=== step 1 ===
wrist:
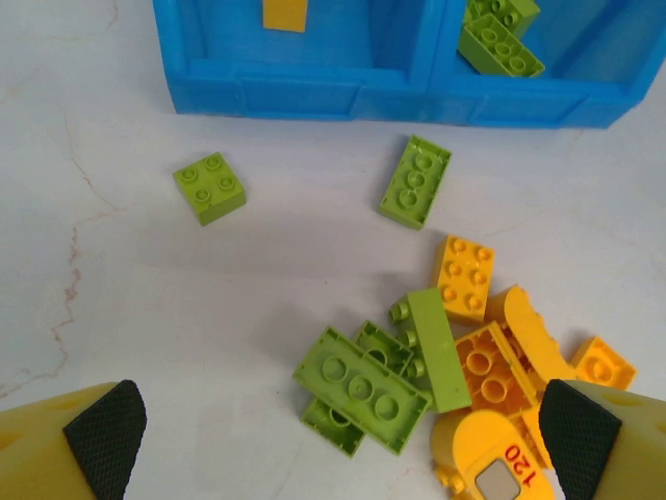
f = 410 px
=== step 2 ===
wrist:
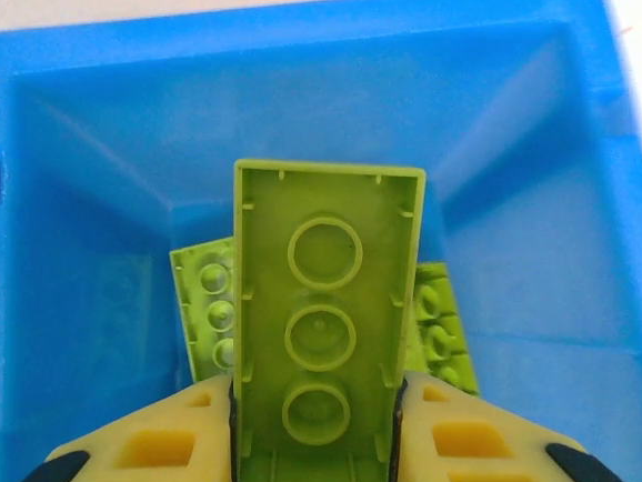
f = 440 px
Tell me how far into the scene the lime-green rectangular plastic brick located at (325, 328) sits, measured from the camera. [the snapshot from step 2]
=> The camera is 7.9 cm from the lime-green rectangular plastic brick located at (325, 328).
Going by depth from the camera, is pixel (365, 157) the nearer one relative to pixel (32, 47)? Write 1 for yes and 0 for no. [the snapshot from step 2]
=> 0
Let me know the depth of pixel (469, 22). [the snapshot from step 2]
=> Depth: 10.2 cm.
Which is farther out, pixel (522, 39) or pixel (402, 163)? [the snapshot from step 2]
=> Pixel (402, 163), it's more distant.
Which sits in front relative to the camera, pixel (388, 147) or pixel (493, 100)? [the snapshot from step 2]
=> Pixel (493, 100) is closer to the camera.
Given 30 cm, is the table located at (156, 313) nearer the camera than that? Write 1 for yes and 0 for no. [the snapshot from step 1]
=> 1
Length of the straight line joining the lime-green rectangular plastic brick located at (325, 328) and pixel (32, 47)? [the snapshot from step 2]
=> Somewhere around 9.1 cm.
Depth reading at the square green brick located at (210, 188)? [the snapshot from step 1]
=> Around 24.5 cm.
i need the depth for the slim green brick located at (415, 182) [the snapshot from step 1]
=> Close to 28.1 cm.
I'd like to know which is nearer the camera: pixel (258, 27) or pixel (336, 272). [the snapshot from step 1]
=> That's pixel (336, 272).
